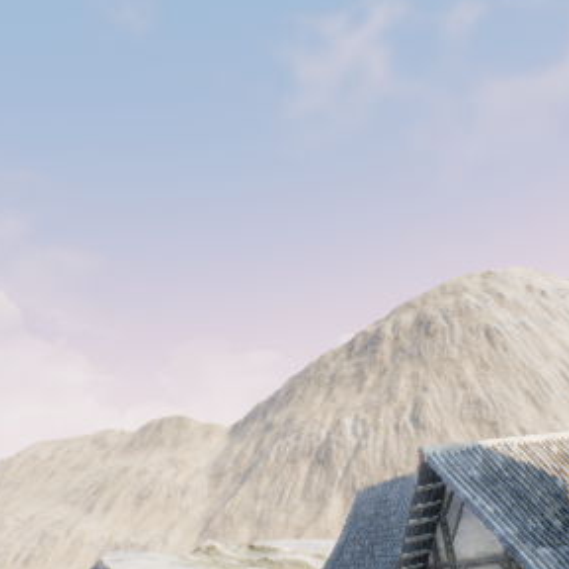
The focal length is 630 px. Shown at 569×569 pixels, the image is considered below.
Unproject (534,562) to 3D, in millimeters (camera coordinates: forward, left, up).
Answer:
(10111, -4316, -4803)

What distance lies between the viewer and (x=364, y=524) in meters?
18.3

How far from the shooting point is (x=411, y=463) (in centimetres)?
7380

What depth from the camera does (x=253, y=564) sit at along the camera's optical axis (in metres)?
33.7

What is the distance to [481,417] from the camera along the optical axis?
76.6 meters

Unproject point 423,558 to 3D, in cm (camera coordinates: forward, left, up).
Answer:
(1348, -318, -622)

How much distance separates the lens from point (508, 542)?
10496mm

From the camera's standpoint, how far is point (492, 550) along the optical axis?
1178cm

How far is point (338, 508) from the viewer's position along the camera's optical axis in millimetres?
72536

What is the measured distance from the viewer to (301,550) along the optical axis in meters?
34.3

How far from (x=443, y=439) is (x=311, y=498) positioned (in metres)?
18.2

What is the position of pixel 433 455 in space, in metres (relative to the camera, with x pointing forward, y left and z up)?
(12.61, -3.14, -3.61)

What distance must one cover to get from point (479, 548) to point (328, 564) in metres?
7.50

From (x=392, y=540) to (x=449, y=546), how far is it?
3.73 m

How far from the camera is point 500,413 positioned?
7589cm
